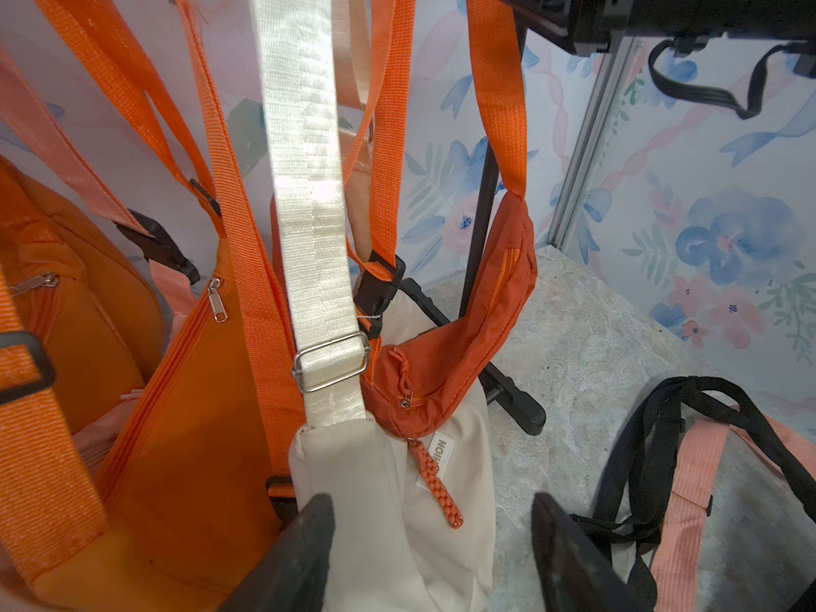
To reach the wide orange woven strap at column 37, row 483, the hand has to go left.
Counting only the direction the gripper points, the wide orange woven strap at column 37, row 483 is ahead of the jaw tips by 0.033m.
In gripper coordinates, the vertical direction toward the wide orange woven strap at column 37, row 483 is down.
